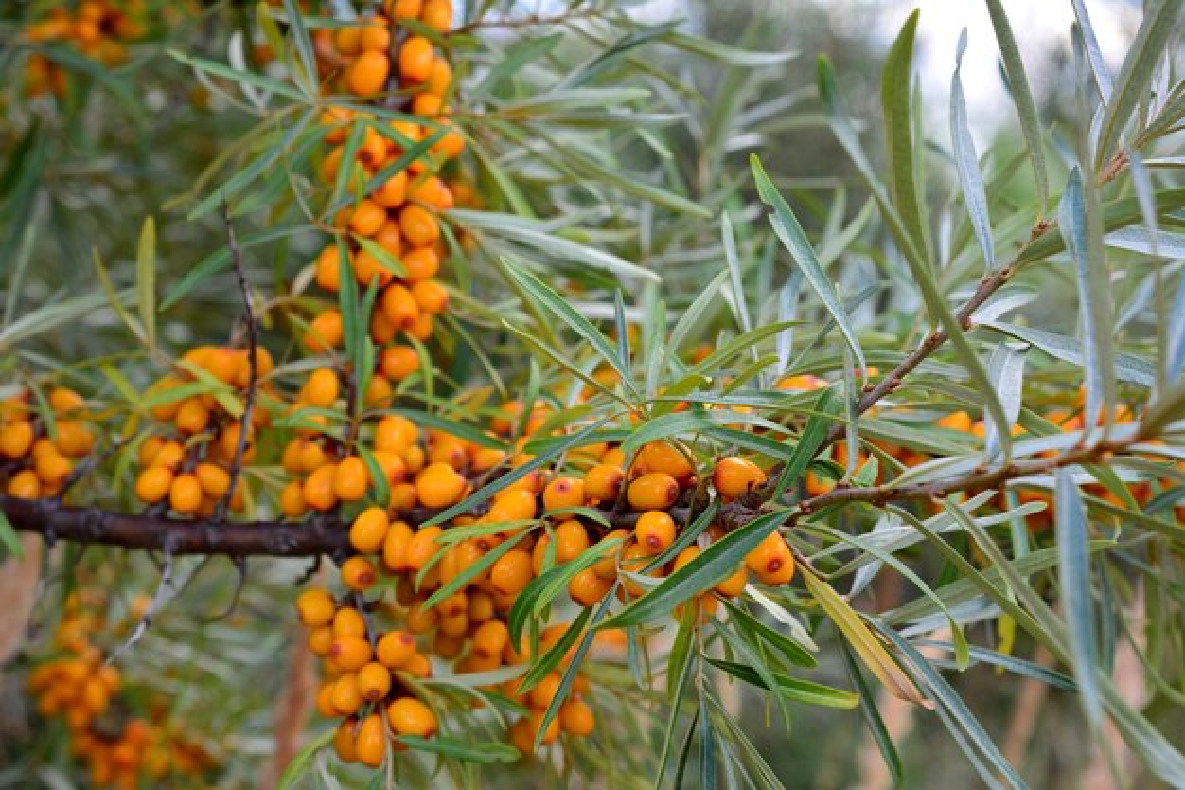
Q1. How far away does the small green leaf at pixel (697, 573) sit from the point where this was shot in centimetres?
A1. roughly 27.8 centimetres

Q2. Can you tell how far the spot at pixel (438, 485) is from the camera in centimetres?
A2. roughly 34.6 centimetres

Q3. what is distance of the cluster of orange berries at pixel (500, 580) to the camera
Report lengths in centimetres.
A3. roughly 32.0 centimetres

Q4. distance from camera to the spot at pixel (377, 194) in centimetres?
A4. roughly 37.1 centimetres

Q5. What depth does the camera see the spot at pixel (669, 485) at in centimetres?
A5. roughly 30.1 centimetres

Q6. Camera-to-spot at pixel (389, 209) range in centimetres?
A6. roughly 37.9 centimetres

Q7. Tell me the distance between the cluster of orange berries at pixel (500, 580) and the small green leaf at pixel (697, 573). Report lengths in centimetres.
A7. roughly 5.6 centimetres

